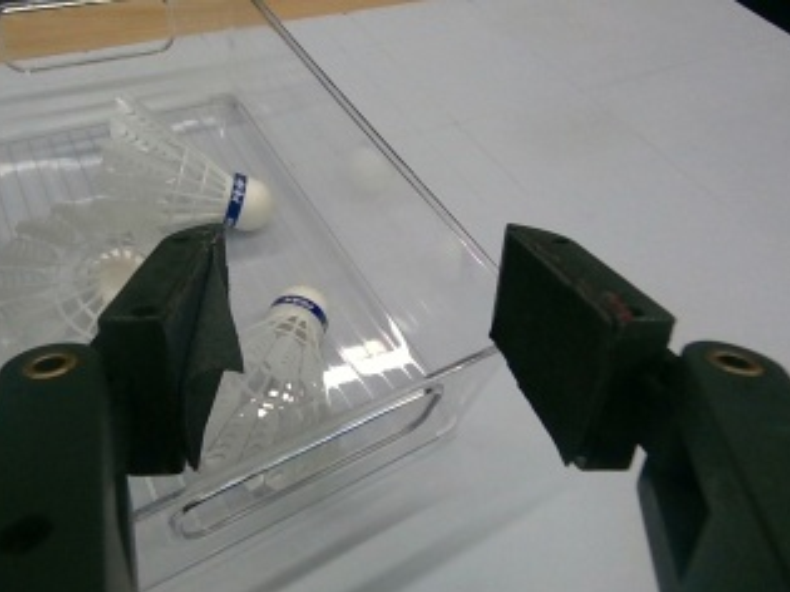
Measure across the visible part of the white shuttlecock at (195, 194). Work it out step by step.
Real size ~ 7.3 cm
Edges: (111, 141), (249, 229)
Apparent size = sqrt((249 - 111)**2 + (229 - 141)**2) = 164 px
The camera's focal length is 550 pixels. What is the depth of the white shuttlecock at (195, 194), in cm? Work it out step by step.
Depth = focal length * real size / apparent size = 550 * 7.3 / 164 = 24.5 cm
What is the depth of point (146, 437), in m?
0.084
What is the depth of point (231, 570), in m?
0.185
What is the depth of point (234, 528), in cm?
19.0
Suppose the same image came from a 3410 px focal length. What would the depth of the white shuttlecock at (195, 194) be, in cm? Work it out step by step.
Depth = focal length * real size / apparent size = 3410 * 7.3 / 164 = 151.8 cm
